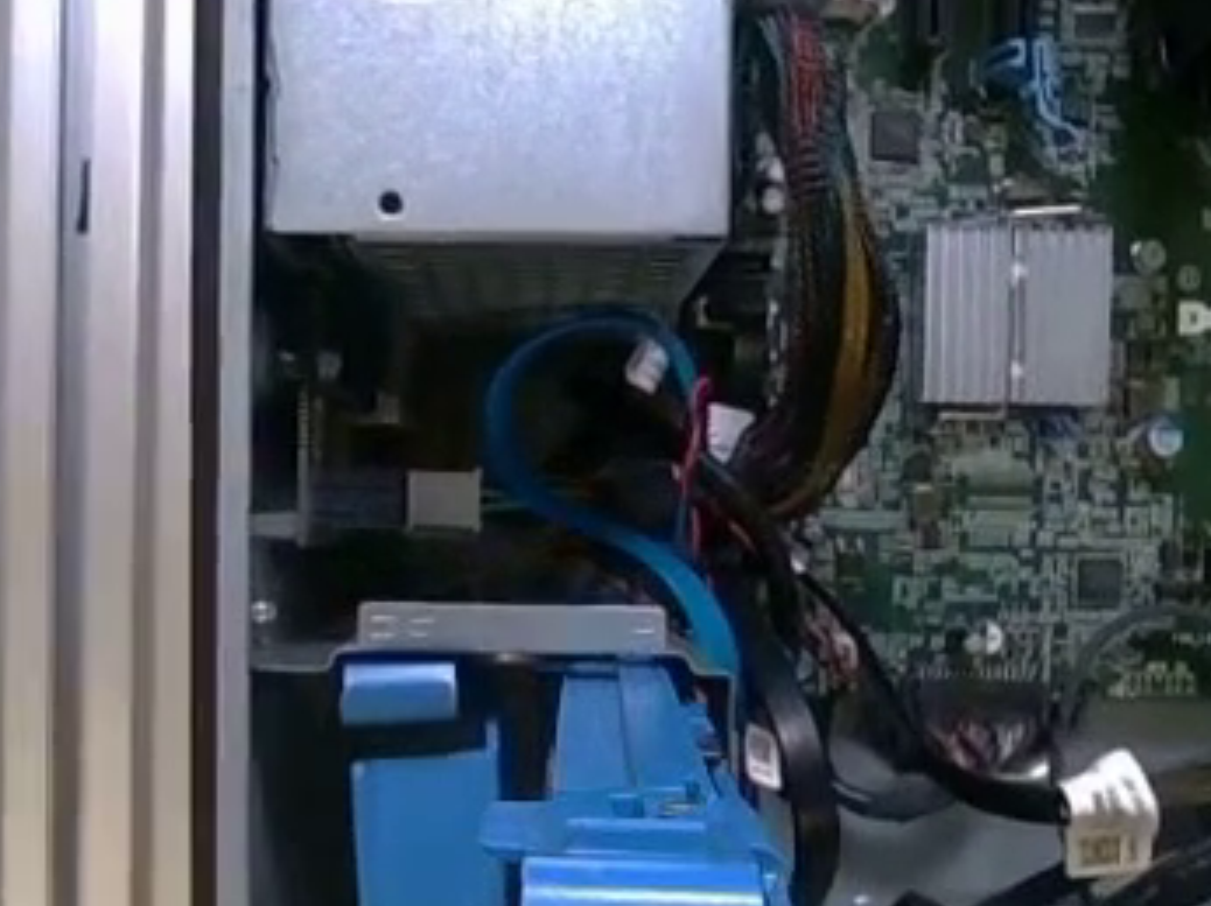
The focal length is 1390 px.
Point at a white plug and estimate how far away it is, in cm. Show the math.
Pixel: (1104, 820)
Edges: (1064, 818), (1158, 812)
Span in the image = √((1158 − 1064)² + (818 − 812)²) = 94 px
Real span ≈ 1.3 cm
Depth = focal length × real span ÷ span in the image = 1390 × 1.3 ÷ 94 = 19.2 cm
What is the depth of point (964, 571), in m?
0.331
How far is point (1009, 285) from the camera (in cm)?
32.2
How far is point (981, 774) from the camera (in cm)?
32.7
